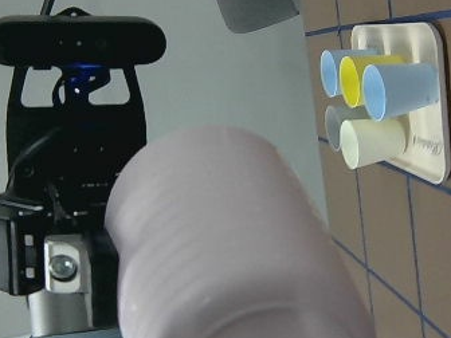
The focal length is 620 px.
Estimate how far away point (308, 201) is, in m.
0.205
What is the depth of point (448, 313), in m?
0.924
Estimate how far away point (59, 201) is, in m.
0.255
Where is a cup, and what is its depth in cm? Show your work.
Pixel: (399, 89)
Edges: (362, 93), (437, 90)
Size in pixels = √((437 - 362)² + (93 - 90)²) = 75 px
True size ≈ 10.0 cm
Distance = focal length · true size / size in pixels = 620 · 10.0 / 75 = 82.7 cm
